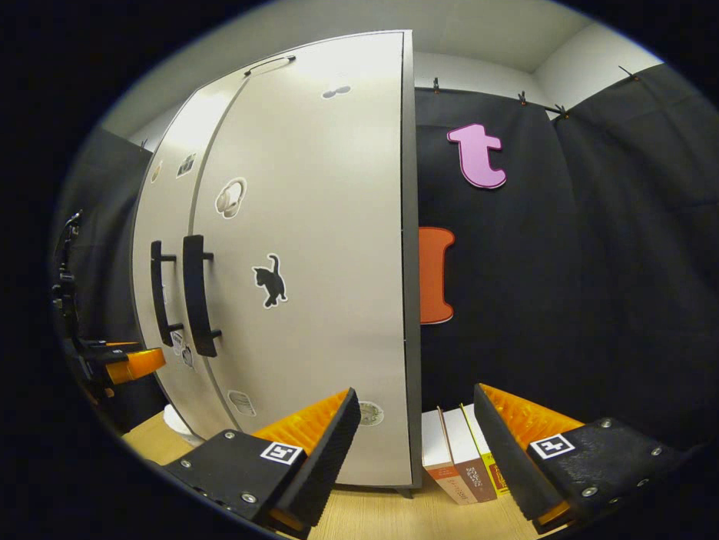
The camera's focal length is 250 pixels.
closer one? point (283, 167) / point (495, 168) Point (283, 167).
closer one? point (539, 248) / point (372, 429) Point (372, 429).
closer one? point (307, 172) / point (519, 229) Point (307, 172).
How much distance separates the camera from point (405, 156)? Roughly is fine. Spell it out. Twenty-five centimetres.
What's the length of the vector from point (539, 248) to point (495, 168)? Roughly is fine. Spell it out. Thirty-four centimetres.
